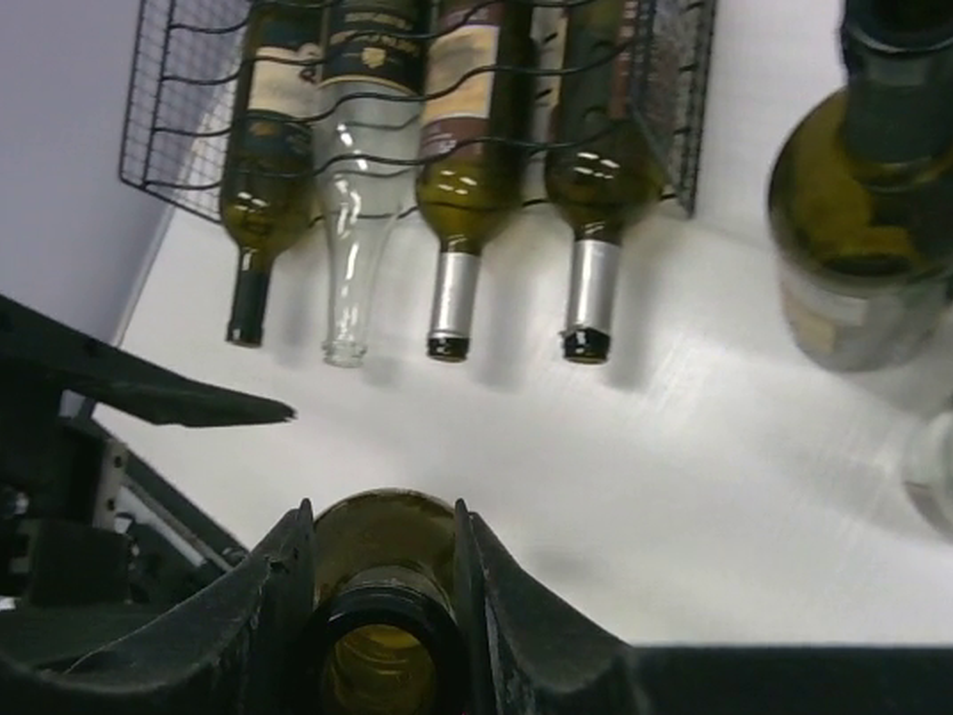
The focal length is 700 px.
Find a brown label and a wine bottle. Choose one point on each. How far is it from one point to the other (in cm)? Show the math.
Brown label: at (466, 45), depth ≈ 43.5 cm
Wine bottle: at (477, 111), depth ≈ 43.0 cm
Gap in the image plane ≈ 4.5 cm
Depth gap = 43.5 - 43.0 = 0.5 cm
Total distance = sqrt(gap in the image plane^2 + depth gap^2) = sqrt(4.5^2 + 0.5^2) = 4.5 cm
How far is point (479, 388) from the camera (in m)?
0.51
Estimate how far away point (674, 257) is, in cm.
44.4
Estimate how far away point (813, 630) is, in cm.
38.8
